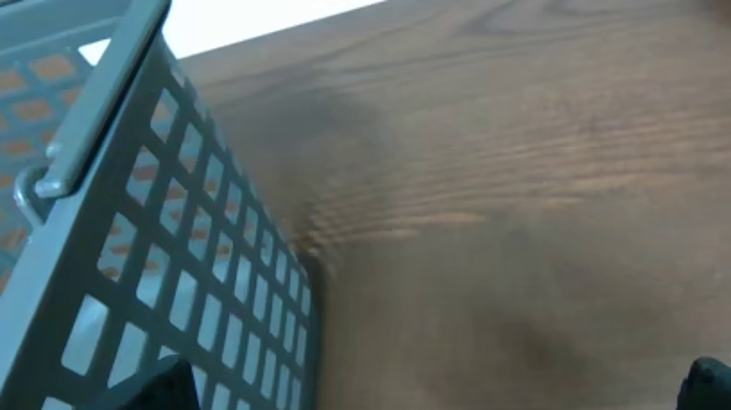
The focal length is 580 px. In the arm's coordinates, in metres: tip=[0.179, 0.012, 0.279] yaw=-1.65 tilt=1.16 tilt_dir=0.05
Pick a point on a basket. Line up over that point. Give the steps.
Basket: at (119, 299)
Spot straight below the gripper: below the image
Gap right in the image ≈ -0.141 m
Gap up in the image ≈ 0.069 m
Image right, in the arm's axes = (cos(yaw), sin(yaw)) = (cos(-1.65), sin(-1.65)) = (-0.079, -0.997)
Image up, in the arm's axes = (-sin(yaw), cos(yaw)) = (0.997, -0.079)
Move = gap right · image right + gap up · image up = -0.141 · (-0.079, -0.997) + 0.069 · (0.997, -0.079) = (0.080, 0.135) m
New position = tip + move = (0.179, 0.012) + (0.080, 0.135) = (0.259, 0.147) m
Length of the move = √(0.080² + 0.135²) = 0.157 m
Lined up before the move (within 0.02 m)? 0.157 ≥ 0.02, so no
